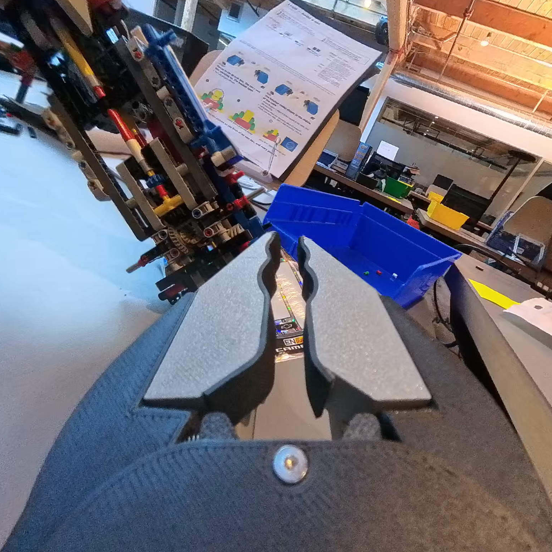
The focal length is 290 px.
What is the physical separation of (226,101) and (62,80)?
48.4cm

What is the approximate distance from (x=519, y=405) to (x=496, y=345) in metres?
0.074

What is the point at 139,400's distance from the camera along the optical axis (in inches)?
2.61

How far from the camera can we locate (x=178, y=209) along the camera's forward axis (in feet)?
0.666

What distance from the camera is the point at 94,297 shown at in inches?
9.09

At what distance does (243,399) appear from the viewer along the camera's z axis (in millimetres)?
71

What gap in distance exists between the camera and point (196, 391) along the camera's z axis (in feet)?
0.220

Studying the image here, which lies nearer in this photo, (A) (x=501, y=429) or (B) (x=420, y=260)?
(A) (x=501, y=429)

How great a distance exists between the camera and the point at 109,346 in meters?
0.199

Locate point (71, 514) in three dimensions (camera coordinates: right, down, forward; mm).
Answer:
(-33, 39, 50)

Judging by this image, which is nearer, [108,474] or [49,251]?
[108,474]

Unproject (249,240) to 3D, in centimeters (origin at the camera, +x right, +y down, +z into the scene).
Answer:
(-1.8, -2.6, 20.3)

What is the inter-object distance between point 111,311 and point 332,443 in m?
0.218

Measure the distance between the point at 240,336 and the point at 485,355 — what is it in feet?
0.977

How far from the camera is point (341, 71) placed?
0.630 metres

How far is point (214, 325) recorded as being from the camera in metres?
0.084

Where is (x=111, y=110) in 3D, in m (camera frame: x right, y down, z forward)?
(-0.114, -0.116, 0.202)

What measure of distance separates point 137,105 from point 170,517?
0.236 m

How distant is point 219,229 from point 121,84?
0.393 feet

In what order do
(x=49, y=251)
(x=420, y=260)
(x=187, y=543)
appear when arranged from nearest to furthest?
(x=187, y=543)
(x=49, y=251)
(x=420, y=260)

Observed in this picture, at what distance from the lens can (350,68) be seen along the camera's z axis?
634mm

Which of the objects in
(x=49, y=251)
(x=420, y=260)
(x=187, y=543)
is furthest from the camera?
(x=420, y=260)
